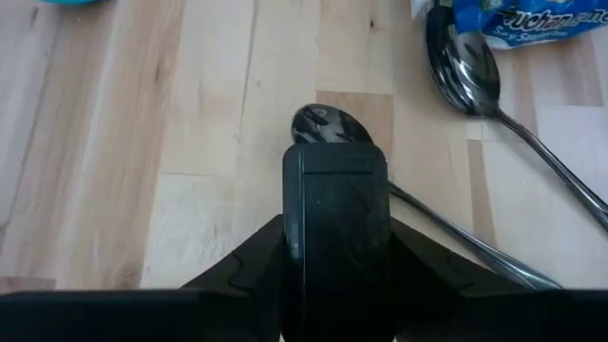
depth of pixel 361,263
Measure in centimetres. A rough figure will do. 8 centimetres or so.
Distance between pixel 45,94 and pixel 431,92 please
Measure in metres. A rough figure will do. Around 0.23 metres.
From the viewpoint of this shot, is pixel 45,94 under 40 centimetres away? yes
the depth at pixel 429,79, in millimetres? 190 millimetres, roughly.
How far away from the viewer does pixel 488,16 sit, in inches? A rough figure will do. It's 6 inches away.
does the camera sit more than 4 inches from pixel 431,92 yes
